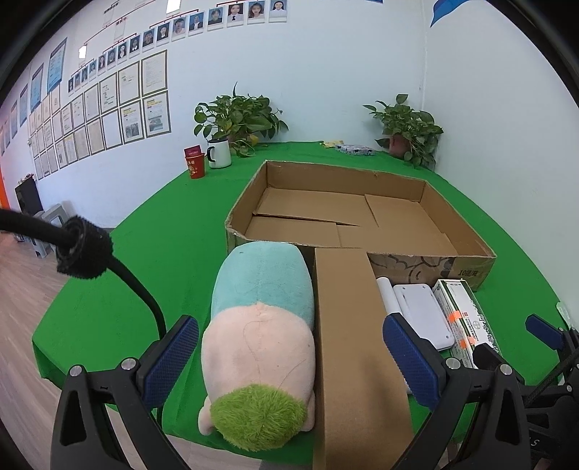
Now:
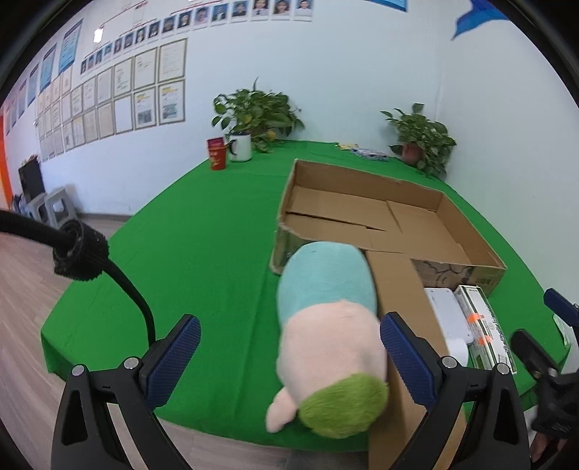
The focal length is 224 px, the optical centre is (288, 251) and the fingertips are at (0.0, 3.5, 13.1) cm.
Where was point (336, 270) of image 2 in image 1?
[259, 271]
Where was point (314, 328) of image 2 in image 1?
[224, 332]
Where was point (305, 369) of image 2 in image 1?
[211, 373]
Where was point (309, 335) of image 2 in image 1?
[219, 339]
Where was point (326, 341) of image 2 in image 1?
[233, 346]
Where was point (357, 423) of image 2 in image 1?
[254, 439]
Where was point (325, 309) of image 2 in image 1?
[239, 313]
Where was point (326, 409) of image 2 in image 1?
[224, 418]
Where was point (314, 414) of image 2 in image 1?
[216, 421]
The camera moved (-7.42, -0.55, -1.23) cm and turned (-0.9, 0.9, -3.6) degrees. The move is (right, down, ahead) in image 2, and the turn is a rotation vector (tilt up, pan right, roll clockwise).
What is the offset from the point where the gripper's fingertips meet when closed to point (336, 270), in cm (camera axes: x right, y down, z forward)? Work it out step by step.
In image 1: (259, 271)
Lens distortion: small
Without the rotation = (259, 271) rotated by (0.9, -0.9, 3.6) degrees = (254, 266)
Disparity in x = 254 - 336 = -82 px
Pixels from centre = 254 - 288 = -34 px
Depth = (focal length * move right - pixels from centre * move ahead) / disparity = (224 * (-7.42) - (-34) * (-1.23)) / (-82) = (-1662.08 - 41.82) / (-82) = -1703.9 / (-82) = 20.8 cm
Right of the camera ~ 4.6 cm
Down from the camera ~ 1.9 cm
Offset = (right, down, depth) - fingertips = (4.6, 1.9, 20.8) - (0.0, 3.5, 13.1) = (4.6, -1.6, 7.7) cm
Between the fingers? no
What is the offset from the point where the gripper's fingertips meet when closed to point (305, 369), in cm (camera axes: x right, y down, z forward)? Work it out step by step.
In image 1: (211, 373)
Lens distortion: too large to triangulate
Depth by eye ~ 14.8 cm
Right of the camera ~ 1.3 cm
Down from the camera ~ 8.7 cm
Offset = (right, down, depth) - fingertips = (1.3, 8.7, 14.8) - (0.0, 3.5, 13.1) = (1.3, 5.2, 1.7) cm
Between the fingers? no
